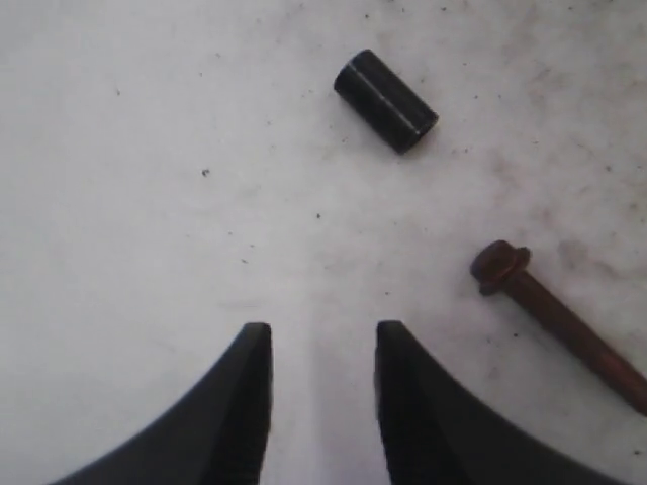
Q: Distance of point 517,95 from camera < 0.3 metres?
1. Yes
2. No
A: 1
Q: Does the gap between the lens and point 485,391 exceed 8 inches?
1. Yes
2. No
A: 2
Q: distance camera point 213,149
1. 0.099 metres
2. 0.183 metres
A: 2
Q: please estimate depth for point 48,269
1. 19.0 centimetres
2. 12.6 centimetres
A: 1
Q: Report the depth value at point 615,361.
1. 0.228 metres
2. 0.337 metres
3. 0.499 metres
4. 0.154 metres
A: 4
